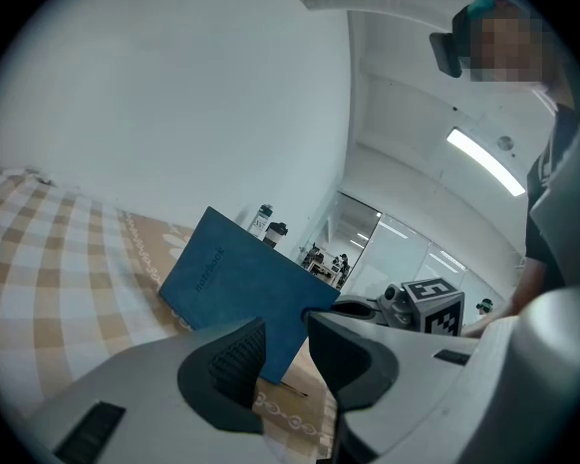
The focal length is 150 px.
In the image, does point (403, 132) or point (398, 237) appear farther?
point (398, 237)

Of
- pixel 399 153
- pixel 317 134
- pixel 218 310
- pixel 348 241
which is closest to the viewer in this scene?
pixel 218 310

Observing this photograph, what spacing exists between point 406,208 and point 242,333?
329.8cm

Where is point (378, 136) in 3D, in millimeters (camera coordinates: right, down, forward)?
(1674, -1825, 2364)

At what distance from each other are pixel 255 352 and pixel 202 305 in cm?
12.3

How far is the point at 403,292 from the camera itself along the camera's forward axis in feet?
0.53

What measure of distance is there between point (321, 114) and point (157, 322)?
128.3cm

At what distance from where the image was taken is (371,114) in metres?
2.03

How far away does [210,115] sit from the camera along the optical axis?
37.0 centimetres

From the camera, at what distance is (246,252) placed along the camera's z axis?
17.6 centimetres

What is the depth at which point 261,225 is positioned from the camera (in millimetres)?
766

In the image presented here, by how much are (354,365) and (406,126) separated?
3.14m

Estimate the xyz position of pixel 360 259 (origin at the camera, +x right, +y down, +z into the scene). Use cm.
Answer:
(136.6, 52.7, 273.2)

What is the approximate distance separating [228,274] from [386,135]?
10.896 ft

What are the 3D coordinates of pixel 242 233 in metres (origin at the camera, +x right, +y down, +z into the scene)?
(-0.058, 0.002, 0.179)

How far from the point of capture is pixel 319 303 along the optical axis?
165 millimetres

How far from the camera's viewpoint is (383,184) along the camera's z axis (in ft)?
8.49

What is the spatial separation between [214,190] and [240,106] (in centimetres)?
33.2

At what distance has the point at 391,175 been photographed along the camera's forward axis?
2545mm

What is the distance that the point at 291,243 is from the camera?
6.032 feet

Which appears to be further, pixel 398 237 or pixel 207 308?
pixel 398 237

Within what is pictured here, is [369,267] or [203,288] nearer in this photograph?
[203,288]

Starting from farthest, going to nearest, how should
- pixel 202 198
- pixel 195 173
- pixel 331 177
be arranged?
pixel 331 177
pixel 202 198
pixel 195 173
